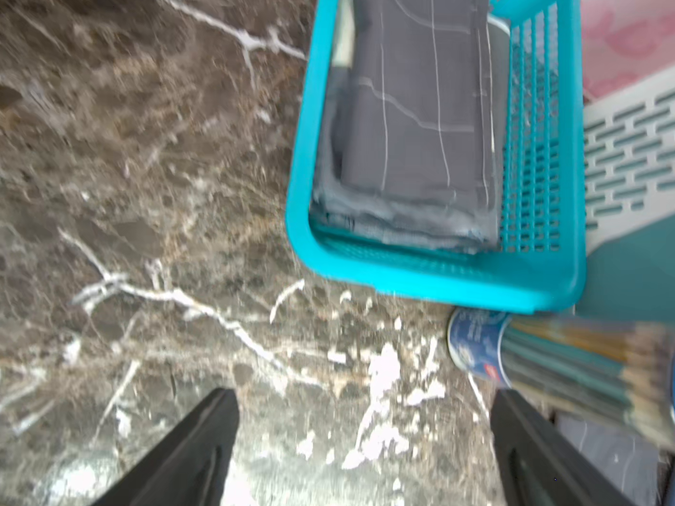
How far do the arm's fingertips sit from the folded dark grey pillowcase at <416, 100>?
0.232 m
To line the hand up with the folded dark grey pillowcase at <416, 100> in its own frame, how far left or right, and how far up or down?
right: 0.043 m; up: 0.052 m
